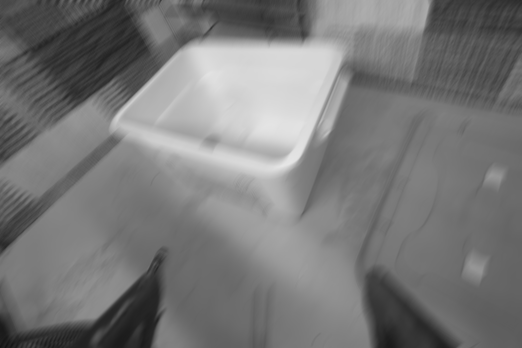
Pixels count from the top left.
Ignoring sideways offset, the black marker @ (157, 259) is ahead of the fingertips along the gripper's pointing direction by 23cm.
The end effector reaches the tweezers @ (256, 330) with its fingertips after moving 1cm left, 27cm down and 13cm forward.
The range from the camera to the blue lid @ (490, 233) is 33cm.
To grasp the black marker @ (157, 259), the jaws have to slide left.
